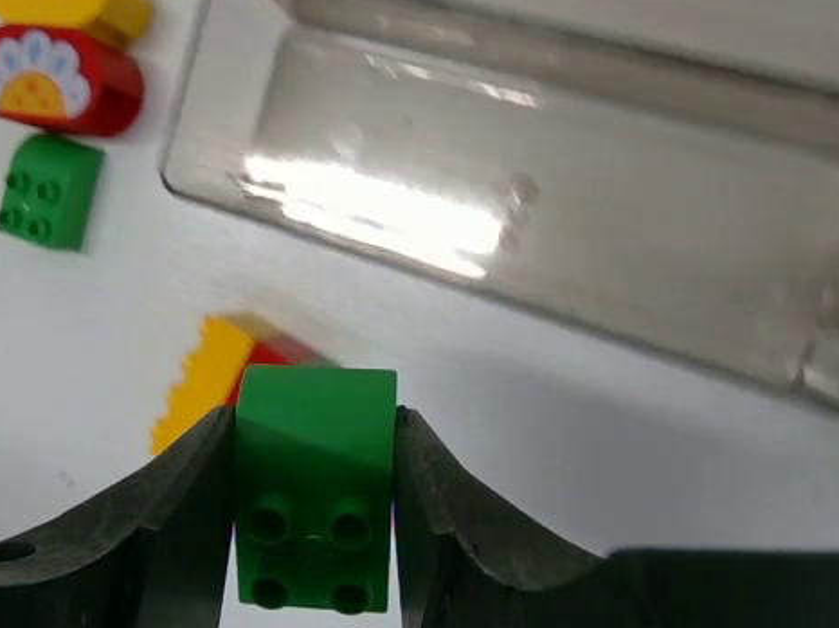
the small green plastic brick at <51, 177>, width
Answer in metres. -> 0.036
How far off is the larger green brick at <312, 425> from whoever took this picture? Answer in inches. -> 5.4
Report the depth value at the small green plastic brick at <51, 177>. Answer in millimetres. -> 298
